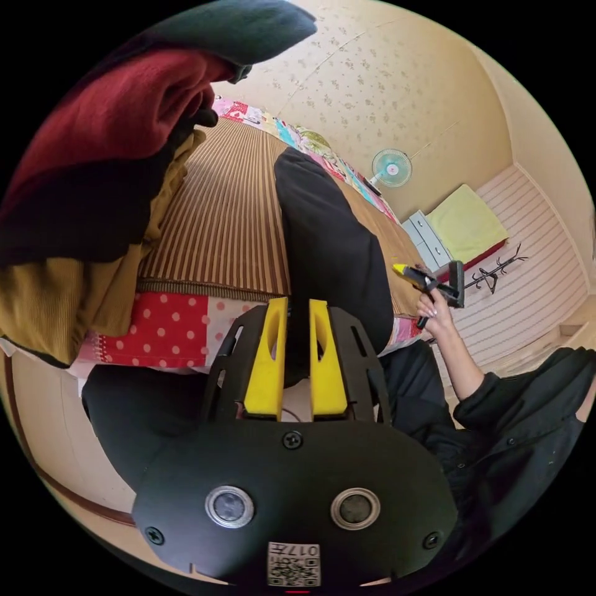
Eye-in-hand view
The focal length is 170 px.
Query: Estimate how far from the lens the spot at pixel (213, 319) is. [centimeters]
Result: 18.7 cm.
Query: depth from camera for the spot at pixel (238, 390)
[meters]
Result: 0.065 m.
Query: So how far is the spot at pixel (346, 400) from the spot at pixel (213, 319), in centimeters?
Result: 17.3 cm.
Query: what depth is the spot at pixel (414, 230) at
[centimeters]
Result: 210.6 cm.
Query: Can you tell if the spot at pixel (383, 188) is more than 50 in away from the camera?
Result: Yes.
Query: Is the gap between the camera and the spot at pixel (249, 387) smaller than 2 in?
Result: No.
